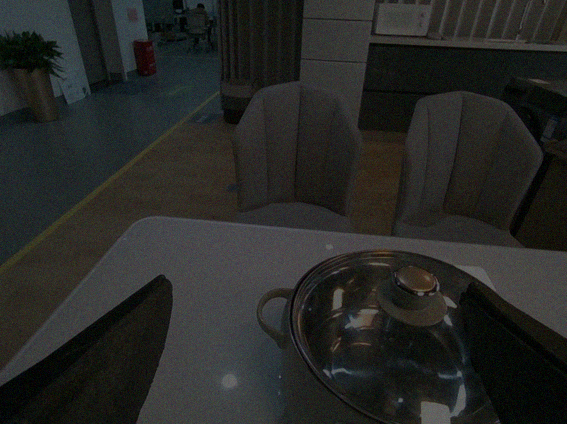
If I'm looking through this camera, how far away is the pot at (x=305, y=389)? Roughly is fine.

around 1 ft

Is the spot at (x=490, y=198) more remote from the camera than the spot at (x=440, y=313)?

yes

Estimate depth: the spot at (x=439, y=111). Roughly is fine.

around 4 ft

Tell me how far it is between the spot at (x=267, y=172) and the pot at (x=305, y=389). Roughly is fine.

around 4 ft

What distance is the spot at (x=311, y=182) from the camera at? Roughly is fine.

around 5 ft

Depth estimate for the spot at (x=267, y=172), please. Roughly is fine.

around 5 ft

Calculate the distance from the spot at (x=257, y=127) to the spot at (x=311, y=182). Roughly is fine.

around 1 ft

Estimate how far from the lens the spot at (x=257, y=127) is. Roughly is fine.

around 4 ft

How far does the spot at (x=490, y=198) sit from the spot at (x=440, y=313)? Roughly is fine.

around 4 ft

